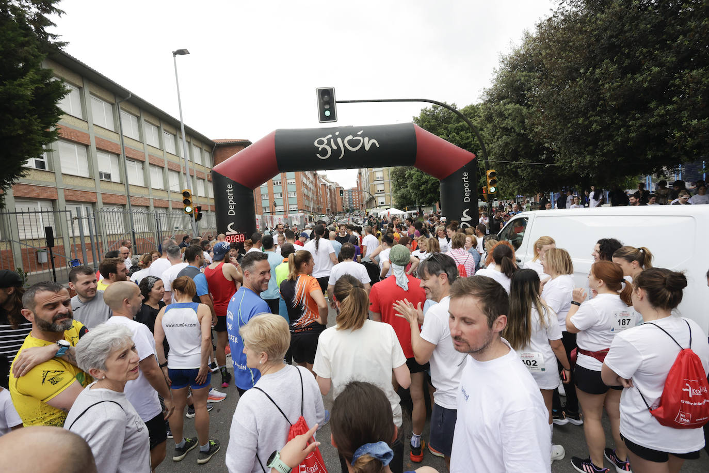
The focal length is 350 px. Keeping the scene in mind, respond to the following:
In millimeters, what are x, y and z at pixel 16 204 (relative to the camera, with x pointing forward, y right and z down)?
(14914, -14471, -1360)

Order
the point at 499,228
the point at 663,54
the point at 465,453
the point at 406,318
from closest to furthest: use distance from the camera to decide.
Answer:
the point at 465,453
the point at 406,318
the point at 663,54
the point at 499,228

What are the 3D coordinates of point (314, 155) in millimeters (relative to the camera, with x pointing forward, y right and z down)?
(10734, -1233, -2490)

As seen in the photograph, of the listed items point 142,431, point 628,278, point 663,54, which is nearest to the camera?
point 142,431

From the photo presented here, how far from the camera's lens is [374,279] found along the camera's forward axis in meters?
8.38

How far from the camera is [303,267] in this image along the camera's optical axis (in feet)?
13.5

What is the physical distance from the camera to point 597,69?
33.5ft

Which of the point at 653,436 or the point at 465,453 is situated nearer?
the point at 465,453

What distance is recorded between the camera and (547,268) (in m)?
3.54

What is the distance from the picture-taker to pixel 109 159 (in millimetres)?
21688

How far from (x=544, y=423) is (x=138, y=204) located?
27671 mm

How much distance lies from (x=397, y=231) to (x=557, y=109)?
731 cm

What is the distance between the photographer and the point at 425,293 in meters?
3.35

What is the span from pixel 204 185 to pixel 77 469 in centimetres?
3765

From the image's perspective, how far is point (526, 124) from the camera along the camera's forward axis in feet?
53.5

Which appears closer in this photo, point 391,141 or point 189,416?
point 189,416

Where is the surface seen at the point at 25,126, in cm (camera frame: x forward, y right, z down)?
(816, -773, -258)

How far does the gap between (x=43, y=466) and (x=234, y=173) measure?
10.6 meters

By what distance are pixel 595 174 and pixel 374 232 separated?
8176 mm

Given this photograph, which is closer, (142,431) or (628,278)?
(142,431)

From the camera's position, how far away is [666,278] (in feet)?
7.11

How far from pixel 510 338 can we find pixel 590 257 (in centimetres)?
317

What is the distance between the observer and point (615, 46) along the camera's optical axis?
33.1 feet
